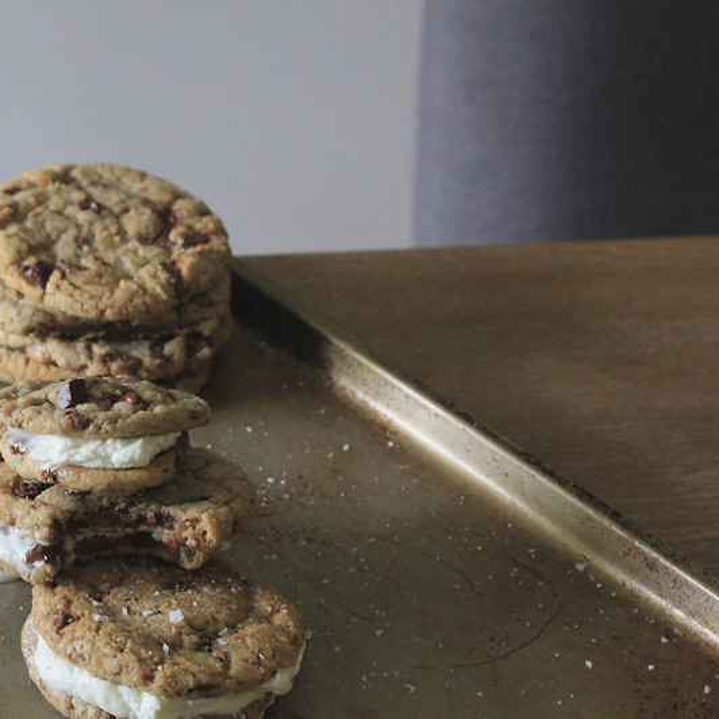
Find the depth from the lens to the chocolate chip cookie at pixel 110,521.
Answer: About 54.0cm from the camera.
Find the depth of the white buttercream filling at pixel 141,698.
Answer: About 50.3cm from the camera.
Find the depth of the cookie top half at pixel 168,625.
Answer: About 51.7cm from the camera.
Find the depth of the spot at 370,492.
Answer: About 62.7cm from the camera.
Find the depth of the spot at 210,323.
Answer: About 67.2cm from the camera.
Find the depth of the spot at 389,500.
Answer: About 62.3cm from the camera.
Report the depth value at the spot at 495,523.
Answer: It's roughly 61.2cm from the lens.
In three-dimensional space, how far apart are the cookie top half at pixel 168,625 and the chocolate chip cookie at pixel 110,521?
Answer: Looks like 3.9cm.
